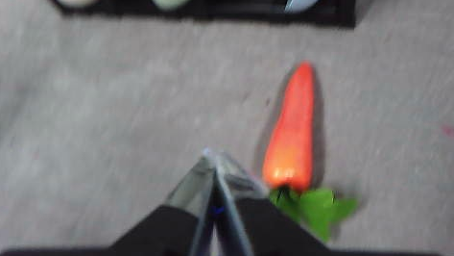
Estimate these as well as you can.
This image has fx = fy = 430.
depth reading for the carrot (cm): 35
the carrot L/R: right
